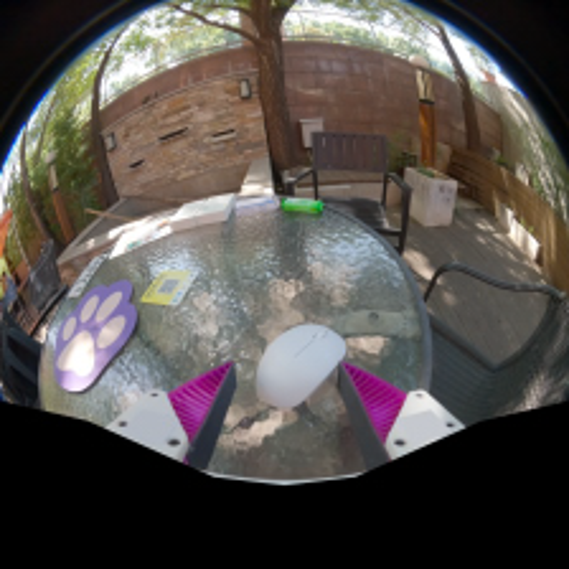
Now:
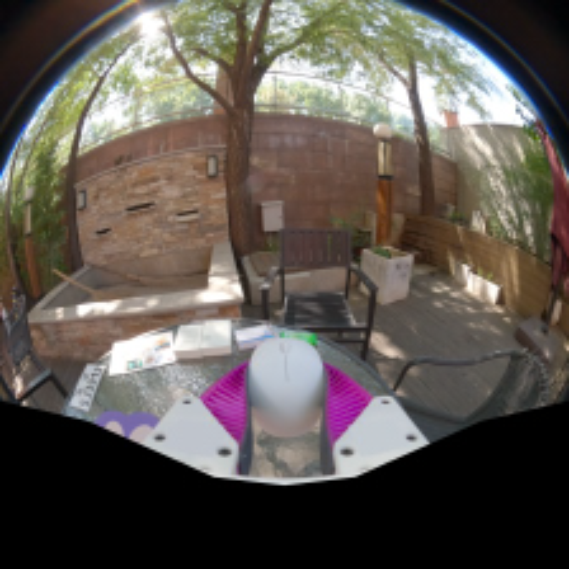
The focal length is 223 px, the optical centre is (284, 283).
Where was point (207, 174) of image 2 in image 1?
[240, 96]
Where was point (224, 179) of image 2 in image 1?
[259, 99]
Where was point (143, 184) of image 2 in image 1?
[174, 113]
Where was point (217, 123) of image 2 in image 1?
[245, 53]
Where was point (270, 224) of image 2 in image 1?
[311, 140]
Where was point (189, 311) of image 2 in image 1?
hidden
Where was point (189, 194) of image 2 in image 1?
[223, 116]
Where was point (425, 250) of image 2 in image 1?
[471, 185]
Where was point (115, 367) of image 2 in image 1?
[116, 251]
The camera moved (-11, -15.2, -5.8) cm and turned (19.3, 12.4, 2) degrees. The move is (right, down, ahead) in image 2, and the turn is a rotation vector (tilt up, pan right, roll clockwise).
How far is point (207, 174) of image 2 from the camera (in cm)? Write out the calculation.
Same point in image 1: (240, 96)
Lens distortion: too large to triangulate
Estimated depth ≈ 269.2 cm
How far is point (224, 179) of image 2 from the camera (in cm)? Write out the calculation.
Same point in image 1: (259, 99)
Lens distortion: too large to triangulate
Estimated depth ≈ 279.8 cm
